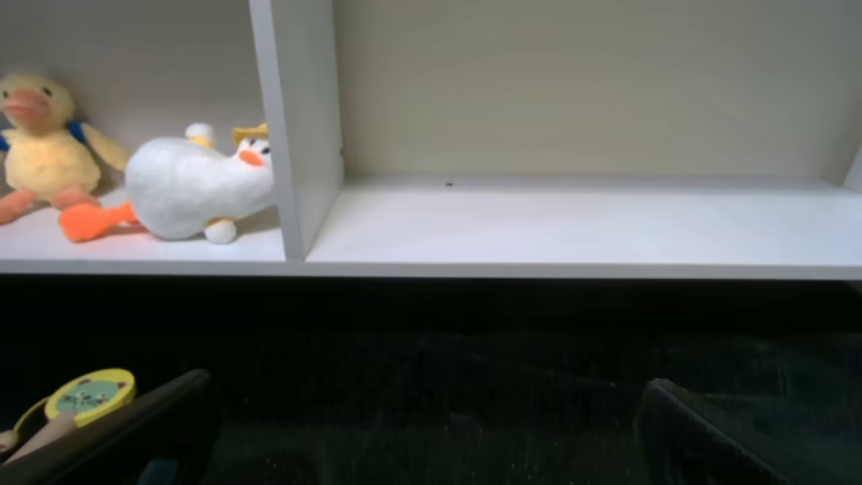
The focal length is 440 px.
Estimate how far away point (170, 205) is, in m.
0.324
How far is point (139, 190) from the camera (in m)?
0.320
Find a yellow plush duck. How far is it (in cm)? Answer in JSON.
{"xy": [41, 134], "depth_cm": 37.1}
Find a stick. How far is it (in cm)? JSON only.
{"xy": [80, 402], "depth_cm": 29.2}
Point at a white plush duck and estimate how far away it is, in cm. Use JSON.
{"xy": [195, 189], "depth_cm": 32.3}
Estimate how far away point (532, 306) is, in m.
0.403
